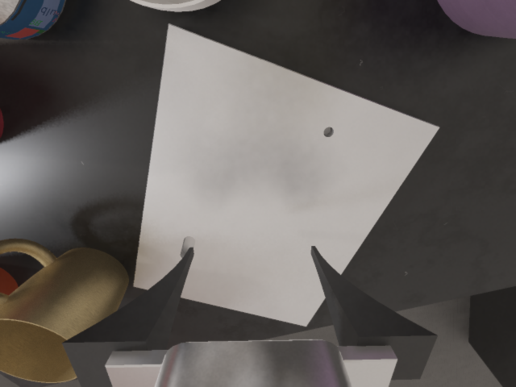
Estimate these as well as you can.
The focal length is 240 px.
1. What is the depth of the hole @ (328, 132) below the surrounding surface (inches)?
0.3
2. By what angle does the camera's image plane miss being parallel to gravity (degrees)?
63
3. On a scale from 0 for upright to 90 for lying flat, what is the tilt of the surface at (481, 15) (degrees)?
8
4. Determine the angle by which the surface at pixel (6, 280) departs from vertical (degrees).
0
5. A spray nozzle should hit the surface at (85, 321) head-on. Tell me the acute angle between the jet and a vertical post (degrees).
89
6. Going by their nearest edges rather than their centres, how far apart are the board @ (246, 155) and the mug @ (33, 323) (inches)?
0.4
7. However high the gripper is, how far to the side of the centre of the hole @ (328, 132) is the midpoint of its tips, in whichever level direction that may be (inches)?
3.4
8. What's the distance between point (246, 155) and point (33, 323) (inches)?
6.8
